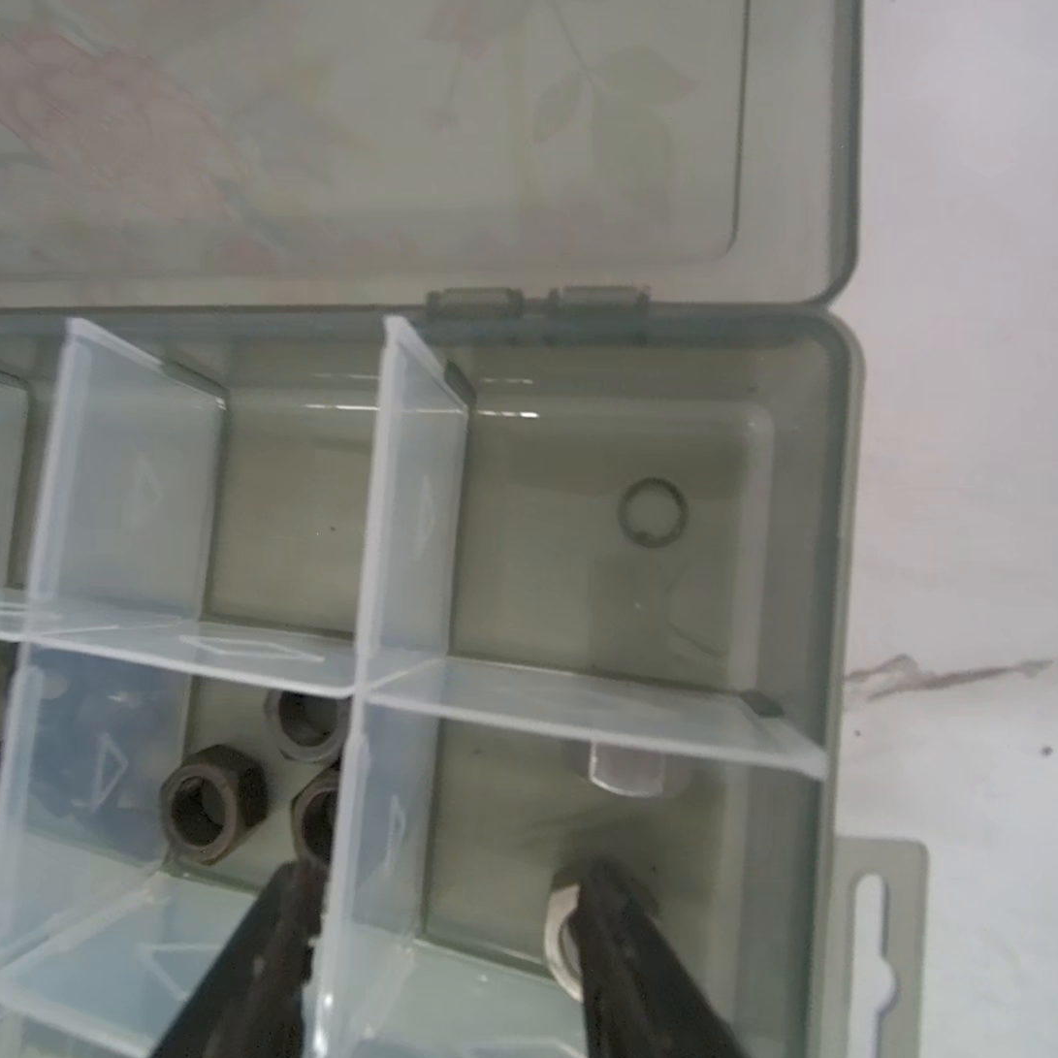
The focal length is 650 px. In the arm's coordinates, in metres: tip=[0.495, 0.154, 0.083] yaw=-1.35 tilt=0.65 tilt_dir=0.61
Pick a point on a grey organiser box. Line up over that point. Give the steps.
Grey organiser box: pixel (433, 337)
Spot straight below the gripper: (510, 787)
Error right in the picture ≈ -0.006 m
Error up in the picture ≈ 0.088 m
Picture right, in the arm's axes = (cos(yaw), sin(yaw)) = (cos(-1.35), sin(-1.35)) = (0.219, -0.976)
Picture up, in the arm's axes = (-sin(yaw), cos(yaw)) = (0.976, 0.219)
Move = error right × picture right + error up × picture up = -0.006 × (0.219, -0.976) + 0.088 × (0.976, 0.219) = (0.085, 0.025) m
New position = tip + move = (0.495, 0.154) + (0.085, 0.025) = (0.580, 0.179) m
Length of the move = √(0.085² + 0.025²) = 0.089 m
Lined up to begin with (within 0.02 m)? 0.089 ≥ 0.02, so no
